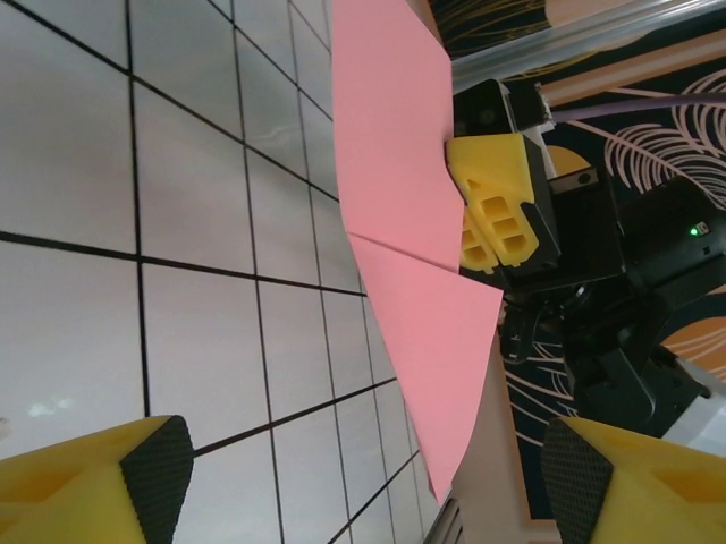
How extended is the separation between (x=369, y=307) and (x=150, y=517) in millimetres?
436

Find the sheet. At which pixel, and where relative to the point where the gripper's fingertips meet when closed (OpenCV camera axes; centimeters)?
[393,136], offset (0.9, -7.8, 4.9)

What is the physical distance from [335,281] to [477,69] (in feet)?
1.849

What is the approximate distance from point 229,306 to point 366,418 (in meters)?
0.227

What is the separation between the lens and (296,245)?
0.377 metres

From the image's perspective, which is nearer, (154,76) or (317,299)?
(154,76)

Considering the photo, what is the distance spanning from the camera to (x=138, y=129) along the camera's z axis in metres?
0.235

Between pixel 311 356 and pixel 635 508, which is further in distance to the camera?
pixel 311 356

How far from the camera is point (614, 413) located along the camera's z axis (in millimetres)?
274

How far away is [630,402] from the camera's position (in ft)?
0.889

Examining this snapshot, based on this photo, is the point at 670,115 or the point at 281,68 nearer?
the point at 281,68

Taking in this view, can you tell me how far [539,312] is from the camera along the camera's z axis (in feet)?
0.879

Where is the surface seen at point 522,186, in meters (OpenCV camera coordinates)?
(0.065, -0.036, 0.181)

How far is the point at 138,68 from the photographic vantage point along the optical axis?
0.242 metres

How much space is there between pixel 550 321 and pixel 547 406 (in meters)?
0.509

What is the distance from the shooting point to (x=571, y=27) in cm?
73.3

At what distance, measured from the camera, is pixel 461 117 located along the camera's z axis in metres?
0.264

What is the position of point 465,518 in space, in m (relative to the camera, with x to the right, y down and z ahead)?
(0.173, 0.404, 0.736)
